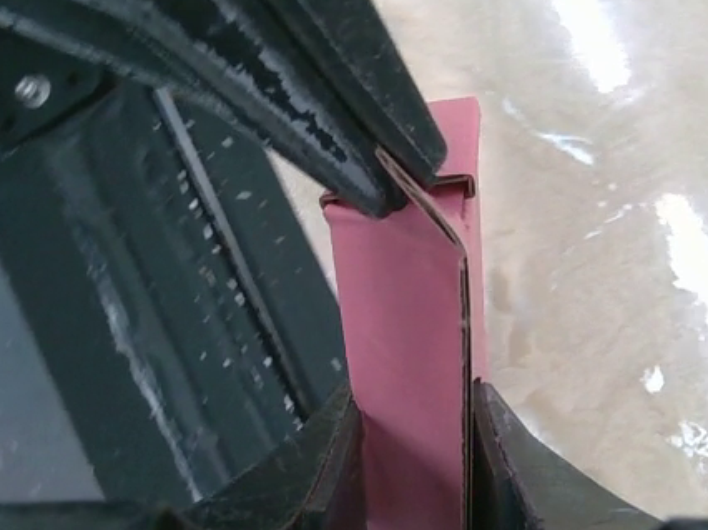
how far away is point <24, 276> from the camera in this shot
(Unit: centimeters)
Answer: 34 cm.
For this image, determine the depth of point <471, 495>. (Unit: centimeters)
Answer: 12 cm.
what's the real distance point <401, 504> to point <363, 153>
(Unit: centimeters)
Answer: 7 cm.
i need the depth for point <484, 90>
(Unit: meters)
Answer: 0.27 m.
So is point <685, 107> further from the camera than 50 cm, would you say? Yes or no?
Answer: No.
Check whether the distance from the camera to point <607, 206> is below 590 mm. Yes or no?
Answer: Yes.
